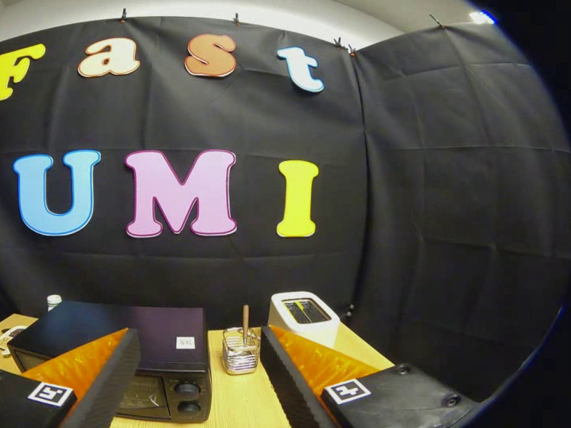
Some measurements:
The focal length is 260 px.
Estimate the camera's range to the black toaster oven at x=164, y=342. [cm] around 32.3 centimeters
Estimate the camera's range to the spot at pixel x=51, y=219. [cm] around 59.5 centimeters
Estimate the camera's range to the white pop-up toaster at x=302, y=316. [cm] around 52.5 centimeters
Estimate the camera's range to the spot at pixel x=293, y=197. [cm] around 96.5 centimeters
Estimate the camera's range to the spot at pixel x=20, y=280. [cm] around 52.2 centimeters
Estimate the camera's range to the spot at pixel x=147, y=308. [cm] around 44.4 centimeters
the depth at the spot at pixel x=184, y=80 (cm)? around 80.4 centimeters
